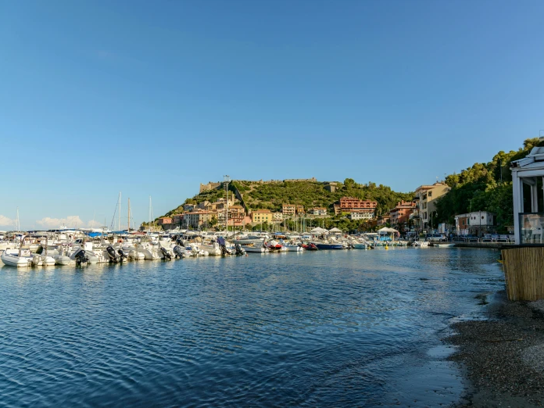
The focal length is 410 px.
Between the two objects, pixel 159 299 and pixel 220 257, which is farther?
pixel 220 257

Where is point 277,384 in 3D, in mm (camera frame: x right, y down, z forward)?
(146, 4370, 9913)

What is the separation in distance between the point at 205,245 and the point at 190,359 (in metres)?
53.7

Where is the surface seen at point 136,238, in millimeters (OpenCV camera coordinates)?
(-25659, 6623, 78756)

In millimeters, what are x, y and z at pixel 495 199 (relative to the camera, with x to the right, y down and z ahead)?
(42585, -791, 77021)

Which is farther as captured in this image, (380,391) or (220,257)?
(220,257)

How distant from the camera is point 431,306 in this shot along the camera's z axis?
19.5 m

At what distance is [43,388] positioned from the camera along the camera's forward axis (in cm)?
1015

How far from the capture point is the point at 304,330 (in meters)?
15.3

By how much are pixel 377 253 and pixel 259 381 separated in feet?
201

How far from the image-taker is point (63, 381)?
1057 centimetres

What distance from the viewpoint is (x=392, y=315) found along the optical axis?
699 inches

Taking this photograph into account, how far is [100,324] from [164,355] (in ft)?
19.0

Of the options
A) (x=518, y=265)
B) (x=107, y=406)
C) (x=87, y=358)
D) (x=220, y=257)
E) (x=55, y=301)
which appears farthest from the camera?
(x=220, y=257)

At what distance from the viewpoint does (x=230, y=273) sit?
1493 inches

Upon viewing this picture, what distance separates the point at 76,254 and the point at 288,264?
22.9 metres

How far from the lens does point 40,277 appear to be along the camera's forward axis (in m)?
33.8

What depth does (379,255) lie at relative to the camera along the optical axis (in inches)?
2519

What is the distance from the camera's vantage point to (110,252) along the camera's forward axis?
154 ft

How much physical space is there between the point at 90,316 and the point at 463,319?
626 inches

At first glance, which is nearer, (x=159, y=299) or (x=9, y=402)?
(x=9, y=402)

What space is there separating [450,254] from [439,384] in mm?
54895

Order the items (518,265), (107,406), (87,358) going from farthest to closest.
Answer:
(518,265)
(87,358)
(107,406)
